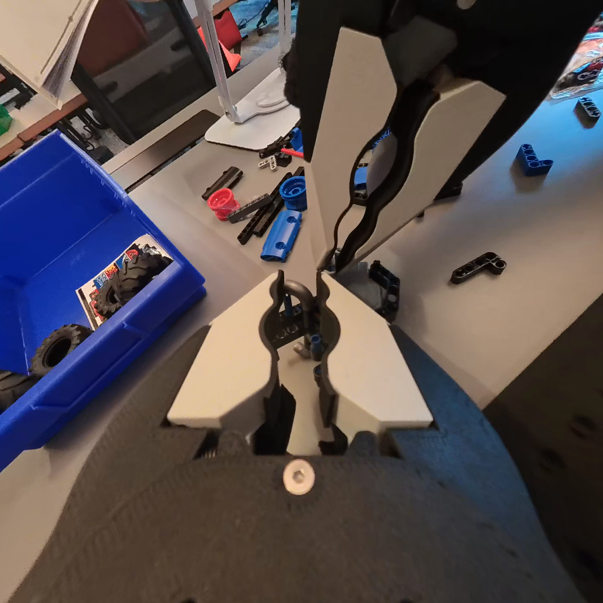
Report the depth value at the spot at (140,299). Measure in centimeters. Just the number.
18.6
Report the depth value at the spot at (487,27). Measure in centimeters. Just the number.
7.7
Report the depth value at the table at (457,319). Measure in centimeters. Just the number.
16.4
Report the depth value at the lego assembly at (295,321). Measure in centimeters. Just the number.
14.8
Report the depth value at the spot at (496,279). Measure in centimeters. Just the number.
17.0
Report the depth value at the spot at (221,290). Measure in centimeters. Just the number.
23.9
